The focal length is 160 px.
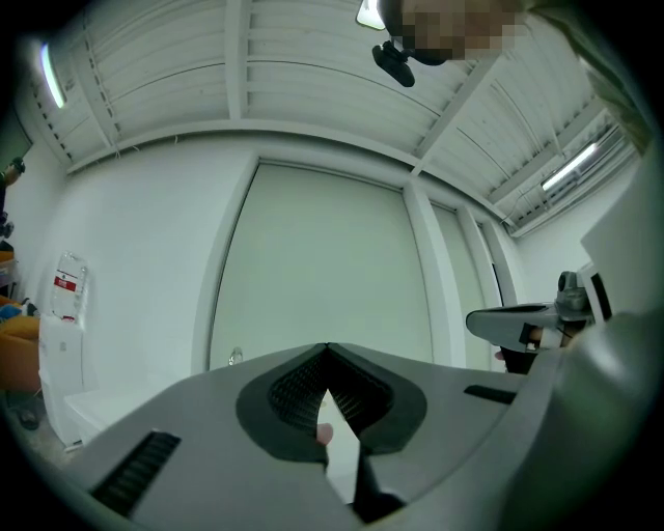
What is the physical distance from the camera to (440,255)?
1167mm

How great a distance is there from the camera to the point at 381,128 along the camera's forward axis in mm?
1192

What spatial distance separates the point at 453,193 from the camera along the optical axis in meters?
1.681

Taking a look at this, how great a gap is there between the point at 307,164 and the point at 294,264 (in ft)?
3.331

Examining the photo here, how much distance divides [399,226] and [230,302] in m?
1.466

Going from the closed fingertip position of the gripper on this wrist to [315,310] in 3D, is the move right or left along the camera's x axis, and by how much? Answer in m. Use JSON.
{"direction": "left", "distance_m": 0.093}

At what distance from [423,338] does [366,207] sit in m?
1.179

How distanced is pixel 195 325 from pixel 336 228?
1058 millimetres

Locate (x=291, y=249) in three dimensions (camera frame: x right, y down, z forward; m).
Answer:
(-0.256, -0.108, 0.998)

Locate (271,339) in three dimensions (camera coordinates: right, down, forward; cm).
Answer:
(-31.9, 39.9, 77.3)

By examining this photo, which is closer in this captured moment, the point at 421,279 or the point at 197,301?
the point at 197,301

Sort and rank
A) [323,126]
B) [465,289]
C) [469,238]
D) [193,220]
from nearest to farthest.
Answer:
1. [193,220]
2. [323,126]
3. [465,289]
4. [469,238]

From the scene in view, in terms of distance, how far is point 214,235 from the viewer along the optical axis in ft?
2.463

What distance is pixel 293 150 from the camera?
1.182 meters

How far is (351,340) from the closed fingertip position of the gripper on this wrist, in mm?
879

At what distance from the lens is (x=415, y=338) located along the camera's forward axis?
3.299 feet

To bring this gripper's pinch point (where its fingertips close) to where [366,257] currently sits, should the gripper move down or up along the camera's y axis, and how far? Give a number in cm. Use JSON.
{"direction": "up", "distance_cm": 11.4}

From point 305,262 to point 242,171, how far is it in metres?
0.826

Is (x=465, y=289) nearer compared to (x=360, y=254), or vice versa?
(x=360, y=254)

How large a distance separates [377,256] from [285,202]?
80.9cm

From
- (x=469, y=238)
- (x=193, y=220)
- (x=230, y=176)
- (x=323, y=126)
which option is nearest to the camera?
(x=193, y=220)

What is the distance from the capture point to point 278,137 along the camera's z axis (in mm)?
1180

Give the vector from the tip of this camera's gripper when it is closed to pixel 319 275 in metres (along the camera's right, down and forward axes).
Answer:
(-0.080, 0.006, 0.874)

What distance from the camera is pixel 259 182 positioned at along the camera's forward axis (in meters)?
1.140

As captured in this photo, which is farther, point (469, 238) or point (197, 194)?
point (469, 238)

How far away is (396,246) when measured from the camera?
1.271 metres

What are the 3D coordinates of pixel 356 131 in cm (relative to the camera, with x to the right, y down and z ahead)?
(25.0, -130.5, 123.0)
